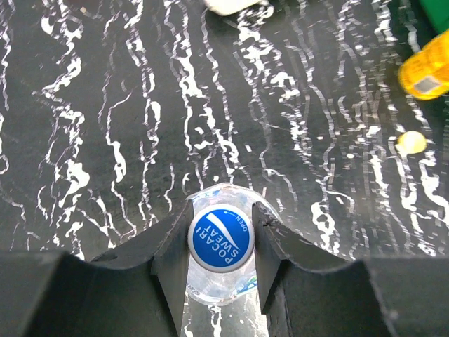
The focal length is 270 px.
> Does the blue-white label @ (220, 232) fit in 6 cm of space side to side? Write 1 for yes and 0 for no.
1
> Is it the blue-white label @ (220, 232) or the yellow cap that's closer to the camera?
The blue-white label is closest.
